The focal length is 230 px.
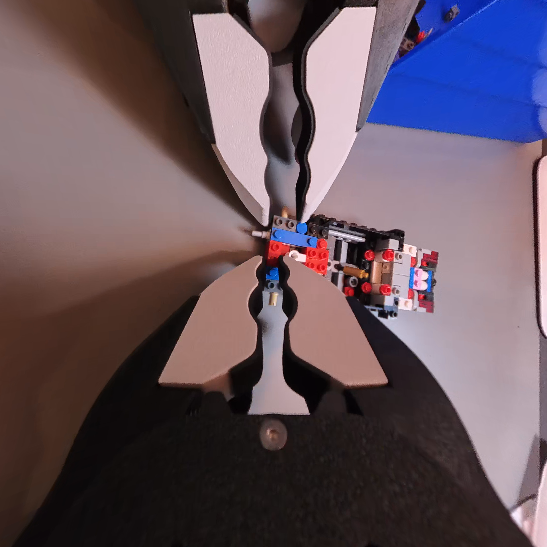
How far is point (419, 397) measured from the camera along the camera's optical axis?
0.060 meters

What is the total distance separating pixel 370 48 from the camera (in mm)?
90

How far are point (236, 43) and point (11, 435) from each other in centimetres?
19.4

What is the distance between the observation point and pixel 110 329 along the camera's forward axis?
122 millimetres

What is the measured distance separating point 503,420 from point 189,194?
37.1cm

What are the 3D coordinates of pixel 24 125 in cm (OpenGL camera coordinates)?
(-12.2, 7.2, -11.2)

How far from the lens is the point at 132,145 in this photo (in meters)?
0.129

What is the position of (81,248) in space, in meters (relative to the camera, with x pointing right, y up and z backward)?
(-0.100, 0.013, -0.119)

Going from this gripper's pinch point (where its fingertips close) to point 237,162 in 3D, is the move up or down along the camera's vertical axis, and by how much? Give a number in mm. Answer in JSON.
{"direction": "up", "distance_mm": 46}

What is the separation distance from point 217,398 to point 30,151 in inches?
5.88

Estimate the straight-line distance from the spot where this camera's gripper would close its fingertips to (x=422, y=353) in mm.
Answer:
166

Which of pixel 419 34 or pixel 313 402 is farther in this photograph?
pixel 419 34

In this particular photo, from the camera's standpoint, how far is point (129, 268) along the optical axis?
126mm

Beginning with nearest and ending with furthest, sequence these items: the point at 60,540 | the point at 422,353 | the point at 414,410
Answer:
the point at 60,540 → the point at 414,410 → the point at 422,353

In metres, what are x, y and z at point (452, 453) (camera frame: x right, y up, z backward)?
(0.039, -0.039, -0.050)

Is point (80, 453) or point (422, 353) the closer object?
point (80, 453)

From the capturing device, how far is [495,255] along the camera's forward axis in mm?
247

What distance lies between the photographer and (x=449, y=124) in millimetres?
204

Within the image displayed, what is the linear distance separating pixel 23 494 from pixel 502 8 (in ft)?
0.994

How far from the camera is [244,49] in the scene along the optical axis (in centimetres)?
8.5

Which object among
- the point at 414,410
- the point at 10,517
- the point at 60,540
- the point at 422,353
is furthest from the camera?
the point at 422,353

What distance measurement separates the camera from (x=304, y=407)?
16.1cm

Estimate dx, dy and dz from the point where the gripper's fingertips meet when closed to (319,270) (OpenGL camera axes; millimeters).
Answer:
(30, -6, -5)

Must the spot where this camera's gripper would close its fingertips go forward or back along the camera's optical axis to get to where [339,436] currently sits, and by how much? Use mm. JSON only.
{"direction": "back", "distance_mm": 95}

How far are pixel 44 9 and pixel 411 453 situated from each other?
0.767ft

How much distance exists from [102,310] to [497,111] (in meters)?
0.322

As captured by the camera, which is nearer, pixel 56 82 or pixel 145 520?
pixel 145 520
